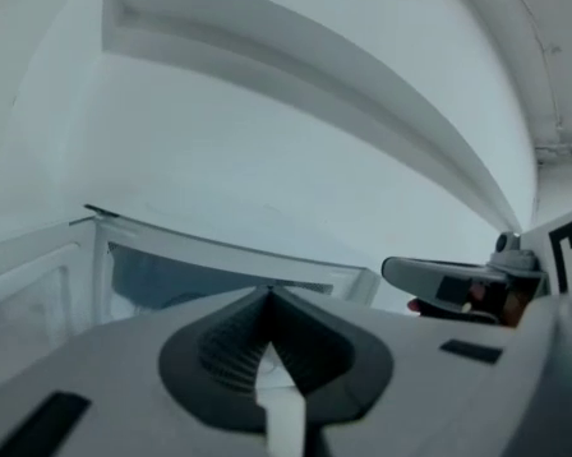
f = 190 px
The depth of the surface at (x=143, y=180) is thirty-eight centimetres.
In the real scene, the surface at (x=376, y=69) and the surface at (x=301, y=225) are separated by forty-eight centimetres, point to point.
The depth of the surface at (x=341, y=185) is fifty-six centimetres.
Given the surface at (x=376, y=69) and the surface at (x=369, y=294), the farther one from the lens is the surface at (x=376, y=69).
The surface at (x=433, y=88) lies at roughly forty-three centimetres from the camera.
The surface at (x=307, y=230) appears at a camera distance of fifty-six centimetres.
